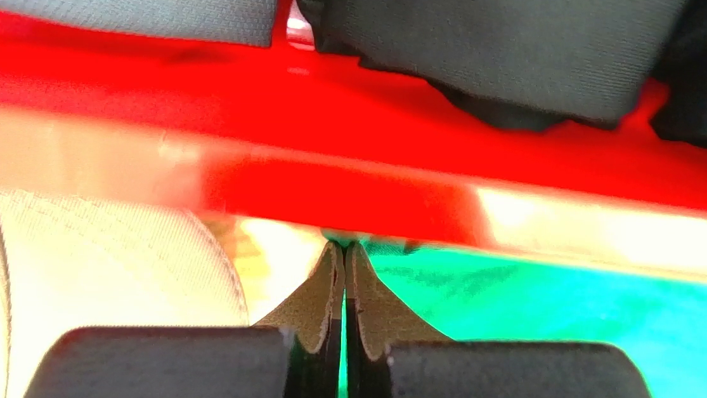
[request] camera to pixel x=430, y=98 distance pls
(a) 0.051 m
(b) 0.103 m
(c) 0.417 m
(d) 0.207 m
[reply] (b)
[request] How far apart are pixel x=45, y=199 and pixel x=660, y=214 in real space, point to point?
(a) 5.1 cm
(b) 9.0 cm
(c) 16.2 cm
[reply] (c)
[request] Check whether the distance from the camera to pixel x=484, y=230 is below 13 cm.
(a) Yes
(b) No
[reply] (a)
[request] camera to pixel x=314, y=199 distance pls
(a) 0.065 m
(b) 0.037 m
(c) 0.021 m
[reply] (a)
